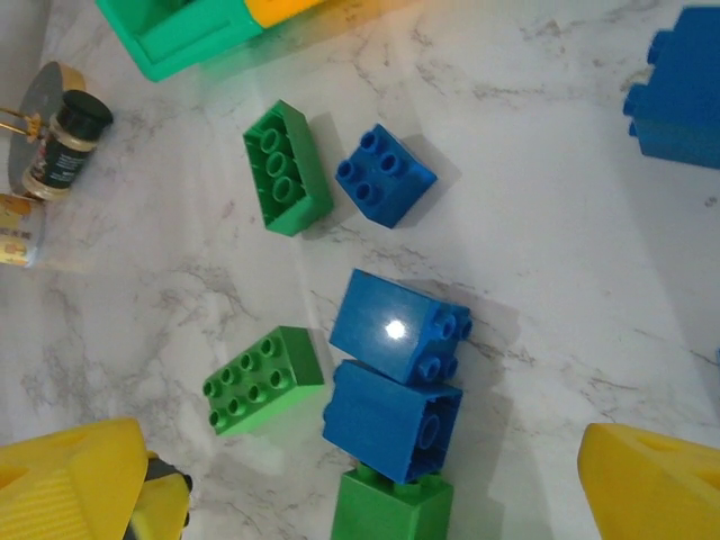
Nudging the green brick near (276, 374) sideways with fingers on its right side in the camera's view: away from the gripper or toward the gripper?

Away from the gripper

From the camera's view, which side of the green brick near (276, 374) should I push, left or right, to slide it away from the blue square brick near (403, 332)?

Right

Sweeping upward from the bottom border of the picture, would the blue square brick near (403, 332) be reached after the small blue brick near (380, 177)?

No

